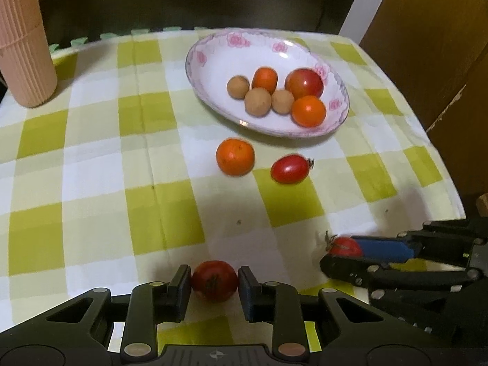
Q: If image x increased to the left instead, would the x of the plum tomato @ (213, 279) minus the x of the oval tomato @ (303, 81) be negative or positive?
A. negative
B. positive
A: B
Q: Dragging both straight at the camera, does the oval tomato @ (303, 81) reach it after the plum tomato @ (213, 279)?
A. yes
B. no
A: A
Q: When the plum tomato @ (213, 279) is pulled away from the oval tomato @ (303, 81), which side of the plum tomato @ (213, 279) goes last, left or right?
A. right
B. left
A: A
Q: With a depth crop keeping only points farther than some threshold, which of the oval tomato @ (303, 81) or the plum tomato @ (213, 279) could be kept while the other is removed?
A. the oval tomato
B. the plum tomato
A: A
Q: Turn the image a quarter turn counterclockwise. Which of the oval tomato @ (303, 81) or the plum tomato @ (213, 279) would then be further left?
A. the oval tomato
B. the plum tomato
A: A
